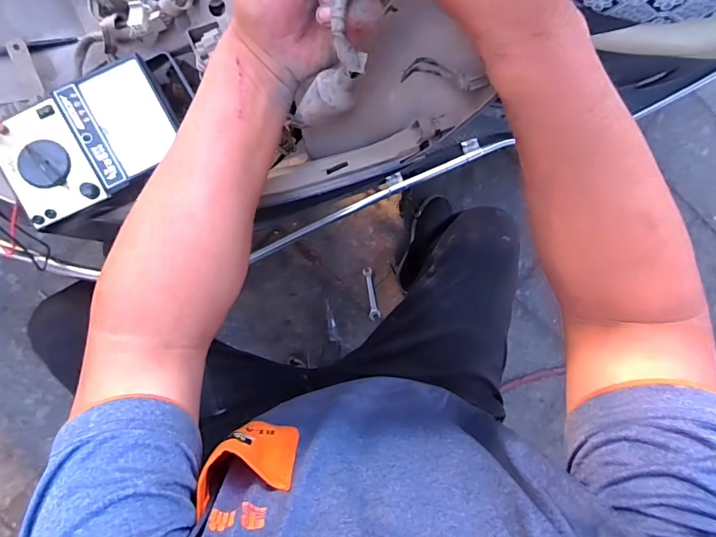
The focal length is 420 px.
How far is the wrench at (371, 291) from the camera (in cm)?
111.9
